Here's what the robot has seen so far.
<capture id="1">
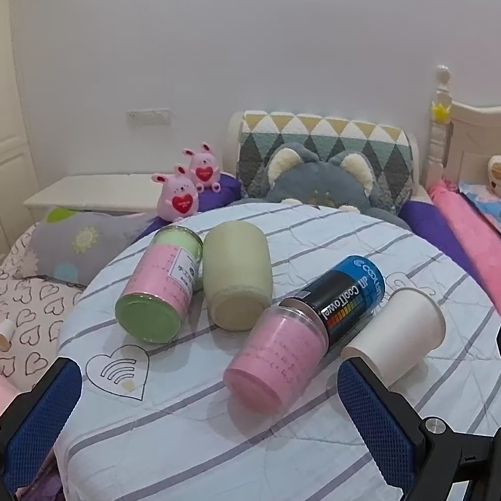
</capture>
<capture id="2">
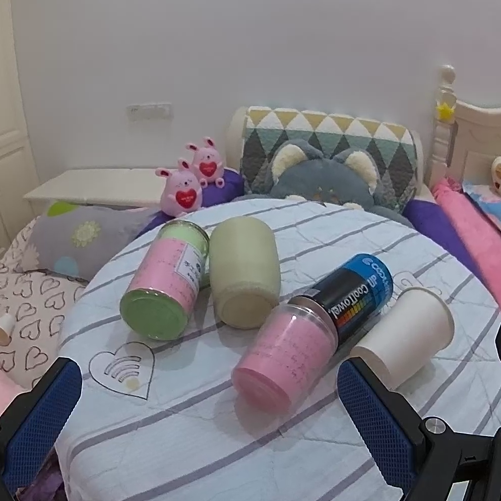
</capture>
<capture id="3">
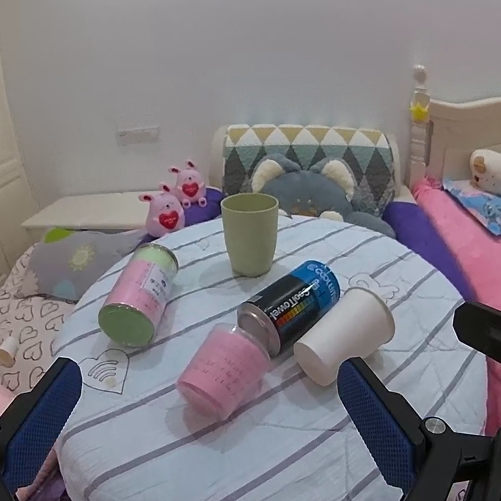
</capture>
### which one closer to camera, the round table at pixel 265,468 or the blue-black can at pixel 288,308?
The round table

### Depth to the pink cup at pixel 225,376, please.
247 mm

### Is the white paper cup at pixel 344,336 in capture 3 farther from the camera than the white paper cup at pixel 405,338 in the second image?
Yes

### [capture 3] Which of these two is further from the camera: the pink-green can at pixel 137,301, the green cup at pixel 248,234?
The green cup

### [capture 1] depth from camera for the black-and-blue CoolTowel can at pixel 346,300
262 mm

